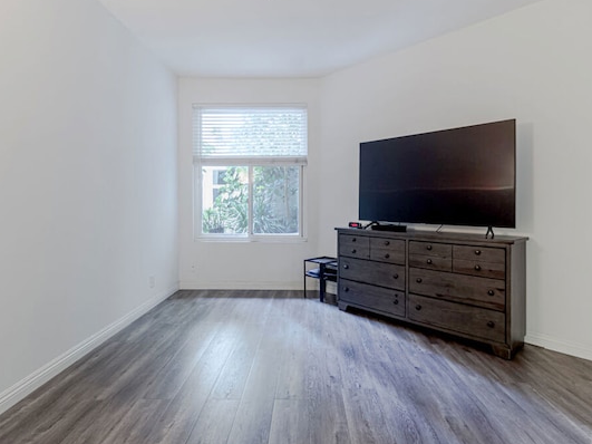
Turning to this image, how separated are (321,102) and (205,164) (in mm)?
1738

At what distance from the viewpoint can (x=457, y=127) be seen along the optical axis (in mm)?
3295

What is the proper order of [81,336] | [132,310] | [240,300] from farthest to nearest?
[240,300] → [132,310] → [81,336]

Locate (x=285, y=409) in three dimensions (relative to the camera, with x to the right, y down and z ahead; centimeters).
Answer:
(-6, 104, 197)

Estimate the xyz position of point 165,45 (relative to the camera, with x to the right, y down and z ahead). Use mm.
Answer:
(-1361, -1840, 3677)

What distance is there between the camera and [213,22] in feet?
10.5

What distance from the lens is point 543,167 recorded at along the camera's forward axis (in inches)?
113

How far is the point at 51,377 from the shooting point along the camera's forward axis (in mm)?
2313

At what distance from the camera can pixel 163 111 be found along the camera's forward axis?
4.19 m

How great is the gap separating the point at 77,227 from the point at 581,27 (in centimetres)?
405

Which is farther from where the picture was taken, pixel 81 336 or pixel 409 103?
pixel 409 103

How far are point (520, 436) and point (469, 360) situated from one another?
891 millimetres

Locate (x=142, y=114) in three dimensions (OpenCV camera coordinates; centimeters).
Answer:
(-159, -111, 363)

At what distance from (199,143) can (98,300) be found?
254 centimetres

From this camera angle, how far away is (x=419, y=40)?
143 inches

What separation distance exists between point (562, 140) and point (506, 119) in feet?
1.39

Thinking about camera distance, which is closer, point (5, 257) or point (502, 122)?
point (5, 257)

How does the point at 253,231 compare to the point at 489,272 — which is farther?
the point at 253,231

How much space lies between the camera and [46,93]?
2.28 m

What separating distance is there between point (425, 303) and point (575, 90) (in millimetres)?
2019

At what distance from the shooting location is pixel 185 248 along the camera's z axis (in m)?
4.74

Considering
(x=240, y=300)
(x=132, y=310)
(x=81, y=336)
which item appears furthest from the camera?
(x=240, y=300)

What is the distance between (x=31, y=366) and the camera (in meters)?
2.15
